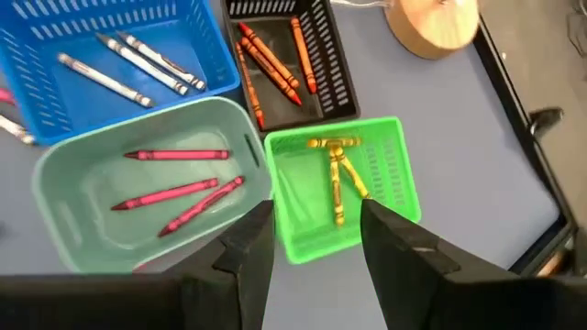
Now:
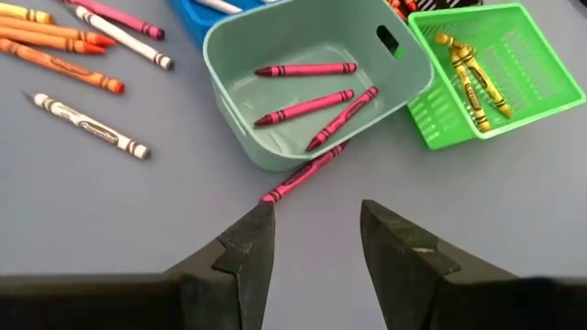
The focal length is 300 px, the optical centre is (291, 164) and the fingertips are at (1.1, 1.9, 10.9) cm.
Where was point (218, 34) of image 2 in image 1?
[63, 149]
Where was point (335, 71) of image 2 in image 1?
[206, 157]
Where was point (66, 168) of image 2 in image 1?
out of view
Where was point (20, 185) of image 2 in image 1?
out of view
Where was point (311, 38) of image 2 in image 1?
[187, 125]
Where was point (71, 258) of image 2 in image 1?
out of view
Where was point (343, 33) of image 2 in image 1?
[219, 125]
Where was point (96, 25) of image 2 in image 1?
out of view
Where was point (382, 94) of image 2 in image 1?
[246, 186]
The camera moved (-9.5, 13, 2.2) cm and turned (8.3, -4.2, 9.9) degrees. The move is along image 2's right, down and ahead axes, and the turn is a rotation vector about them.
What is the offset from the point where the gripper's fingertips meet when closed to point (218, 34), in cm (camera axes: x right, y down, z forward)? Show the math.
Same point in image 1: (63, 149)
Lens distortion: small
Corrected for the turn = (63, 149) rotated by (-8.3, 4.2, -9.9) degrees = (98, 228)
Shift in y = 228 − 34 = 194 px
Pixels from centre = 228 − 164 = 64 px
Depth = (focal length × move down − pixels from centre × move ahead) / shift = (300 × 13 − 64 × 2.2) / 194 = (3900 − 140.8) / 194 = 3759.2 / 194 = 19.4 cm
Right of the camera = (x − centre x) × depth / focal length = (218 − 291) × 19.4 / 300 = -4.7 cm
Down from the camera = (y − centre y) × depth / focal length = (34 − 164) × 19.4 / 300 = -8.4 cm
Offset = (right, down, depth) − fingertips = (-4.7, -8.4, 19.4) − (1.1, 1.9, 10.9) = (-5.8, -10.3, 8.5) cm
Between the fingers? no
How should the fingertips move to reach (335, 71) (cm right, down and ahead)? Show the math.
Same point in image 1: (206, 157)
Lens distortion: small
Corrected for the turn = (206, 157) rotated by (-8.3, 4.2, -9.9) degrees = (232, 213)
Shift in y = 213 − 71 = 142 px
Pixels from centre = 213 − 164 = 49 px
Depth = (focal length × move down − pixels from centre × move ahead) / shift = (300 × 13 − 49 × 2.2) / 142 = (3900 − 107.8) / 142 = 3792.2 / 142 = 26.7 cm
Right of the camera = (x − centre x) × depth / focal length = (335 − 291) × 26.7 / 300 = 3.9 cm
Down from the camera = (y − centre y) × depth / focal length = (71 − 164) × 26.7 / 300 = -8.3 cm
Offset = (right, down, depth) − fingertips = (3.9, -8.3, 26.7) − (1.1, 1.9, 10.9) = (2.8, -10.2, 15.8) cm
Between the fingers? no
